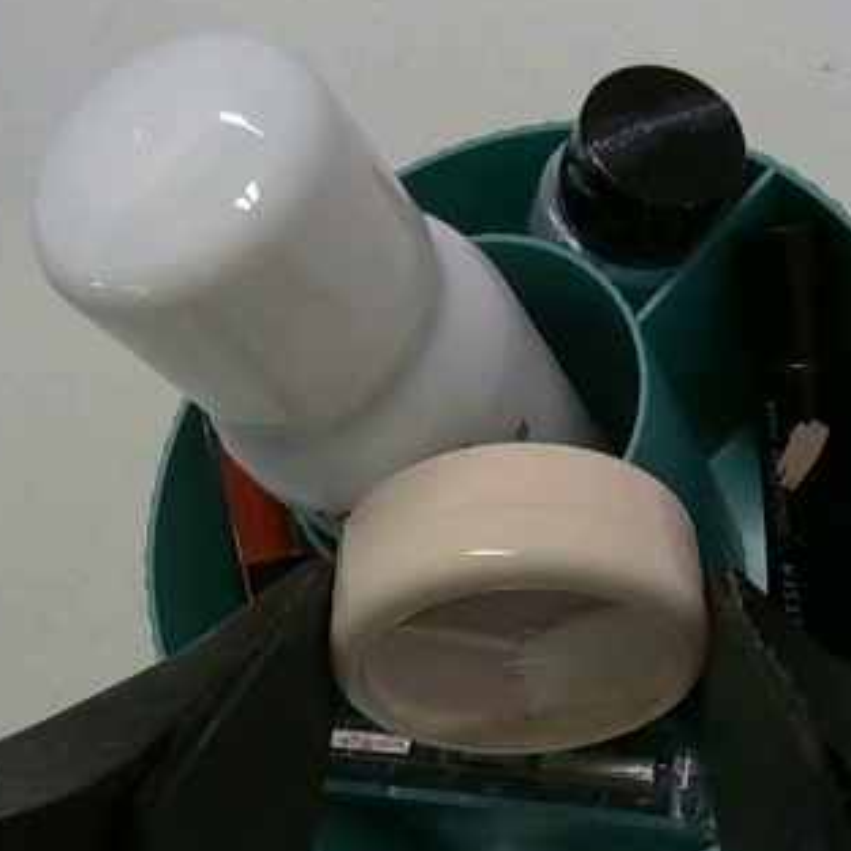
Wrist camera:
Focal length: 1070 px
**Question:** How wide should I open the fingers to get around the round cream compact near (517, 602)? Round it.
**Answer:** 5 cm

**Question:** How wide should I open the fingers to get around the white bottle near (221, 216)? Round it.
**Answer:** 3 cm

**Question:** how long is the thing, the white bottle near (221, 216)
Round it.
**Answer:** 6 cm

**Question:** Looking at this photo, what's the depth of the round cream compact near (517, 602)? Round it.
**Answer:** 14 cm

